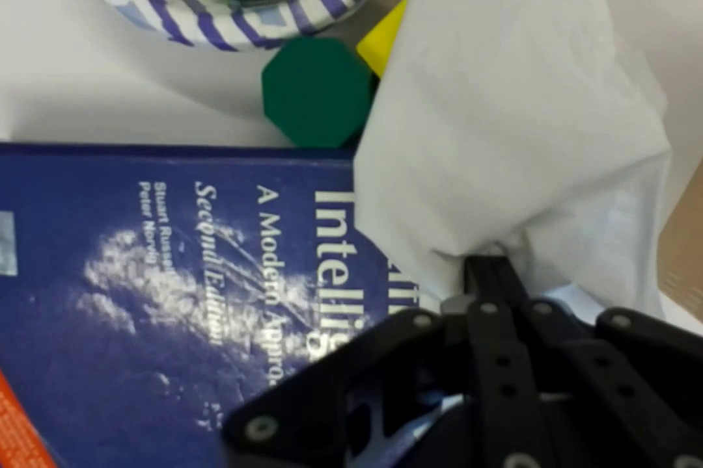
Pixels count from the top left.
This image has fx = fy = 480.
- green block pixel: x=318, y=91
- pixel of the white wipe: x=500, y=142
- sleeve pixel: Not visible.
